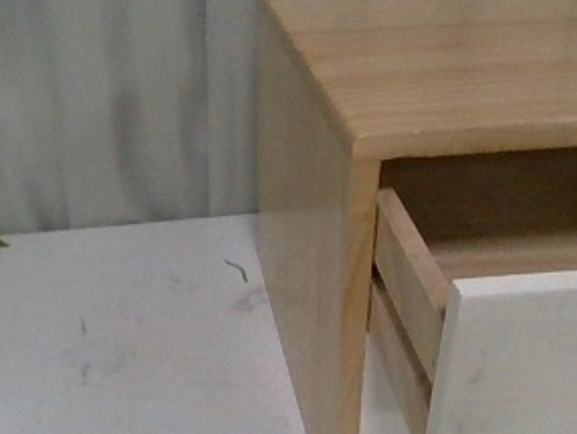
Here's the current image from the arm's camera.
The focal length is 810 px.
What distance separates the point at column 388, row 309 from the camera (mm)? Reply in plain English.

The camera depth at the point at column 388, row 309 is 317 mm.

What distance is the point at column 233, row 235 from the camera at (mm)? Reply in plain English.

The point at column 233, row 235 lies at roughly 642 mm from the camera.

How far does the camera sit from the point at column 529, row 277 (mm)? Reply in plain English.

The estimated depth of the point at column 529, row 277 from the camera is 240 mm.

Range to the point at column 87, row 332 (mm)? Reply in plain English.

The photo places the point at column 87, row 332 at a depth of 520 mm.

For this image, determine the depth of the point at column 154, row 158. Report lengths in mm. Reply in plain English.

The distance between the camera and the point at column 154, row 158 comes out to 620 mm.

